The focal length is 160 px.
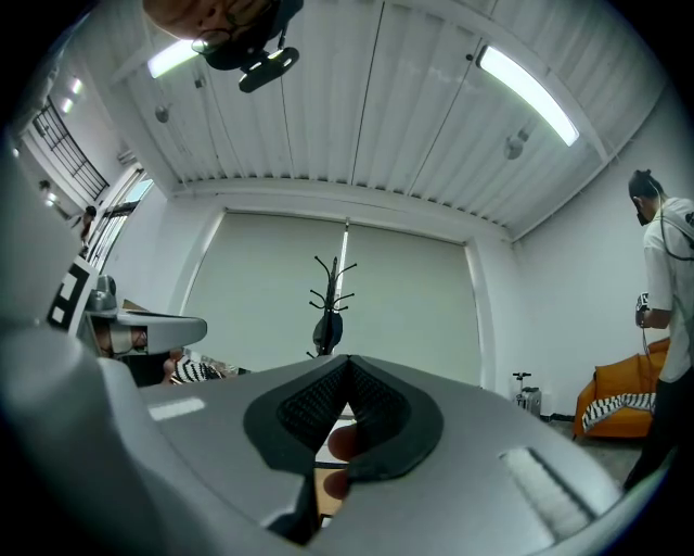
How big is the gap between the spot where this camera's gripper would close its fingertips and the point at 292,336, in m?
1.501

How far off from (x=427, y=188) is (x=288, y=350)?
231.1 centimetres

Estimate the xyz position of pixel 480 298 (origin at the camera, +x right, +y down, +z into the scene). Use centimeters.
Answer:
(160.5, 29.1, 170.0)

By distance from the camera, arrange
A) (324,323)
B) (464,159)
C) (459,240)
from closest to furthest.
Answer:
(324,323)
(464,159)
(459,240)

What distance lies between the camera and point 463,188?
161.5 cm

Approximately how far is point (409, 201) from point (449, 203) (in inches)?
22.99

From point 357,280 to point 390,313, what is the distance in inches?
18.83

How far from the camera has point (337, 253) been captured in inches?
70.81

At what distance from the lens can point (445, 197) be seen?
1.799m

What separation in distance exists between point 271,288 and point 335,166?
4.884 ft

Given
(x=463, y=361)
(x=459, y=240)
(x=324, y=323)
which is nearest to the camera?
(x=324, y=323)

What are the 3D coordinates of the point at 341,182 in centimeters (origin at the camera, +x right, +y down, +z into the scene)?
(-11.9, -111.6, 184.3)

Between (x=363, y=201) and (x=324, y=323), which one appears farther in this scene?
(x=363, y=201)

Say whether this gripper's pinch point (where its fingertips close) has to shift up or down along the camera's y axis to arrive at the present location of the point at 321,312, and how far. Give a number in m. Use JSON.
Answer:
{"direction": "down", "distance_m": 0.307}

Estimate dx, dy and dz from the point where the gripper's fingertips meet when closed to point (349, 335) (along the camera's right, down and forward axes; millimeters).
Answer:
(-3, 512, 1370)

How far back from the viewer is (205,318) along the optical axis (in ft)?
4.411

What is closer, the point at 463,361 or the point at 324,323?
the point at 324,323

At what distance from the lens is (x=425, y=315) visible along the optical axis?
1.624m

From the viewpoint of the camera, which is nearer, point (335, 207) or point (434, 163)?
point (434, 163)

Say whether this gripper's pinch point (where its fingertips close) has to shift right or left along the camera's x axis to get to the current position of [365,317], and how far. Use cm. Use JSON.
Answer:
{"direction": "right", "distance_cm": 15.4}

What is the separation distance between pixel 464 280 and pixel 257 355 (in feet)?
8.107

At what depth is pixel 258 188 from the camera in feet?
5.671

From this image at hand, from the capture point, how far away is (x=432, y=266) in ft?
6.144

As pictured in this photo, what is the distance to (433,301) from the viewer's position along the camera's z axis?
1.694 metres

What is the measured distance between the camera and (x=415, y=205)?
185.1 centimetres

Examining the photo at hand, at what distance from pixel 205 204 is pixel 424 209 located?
2898 millimetres

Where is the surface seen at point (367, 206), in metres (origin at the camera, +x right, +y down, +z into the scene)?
(0.195, -0.810, 1.871)
